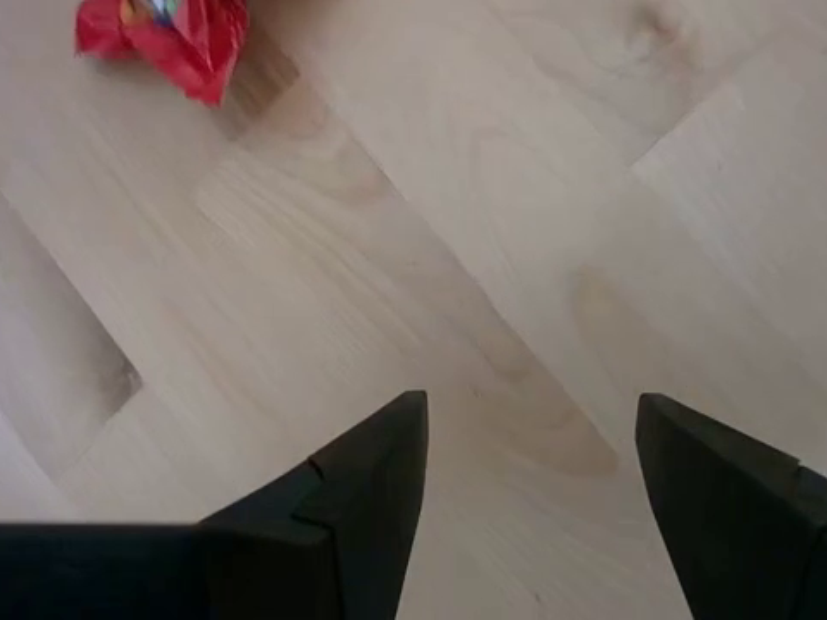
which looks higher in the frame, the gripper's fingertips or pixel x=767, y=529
the gripper's fingertips
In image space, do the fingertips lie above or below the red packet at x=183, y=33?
below
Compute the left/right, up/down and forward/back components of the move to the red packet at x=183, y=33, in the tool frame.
left 8.3 centimeters, up 7.2 centimeters, forward 5.1 centimeters
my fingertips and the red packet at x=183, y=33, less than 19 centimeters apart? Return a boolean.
true
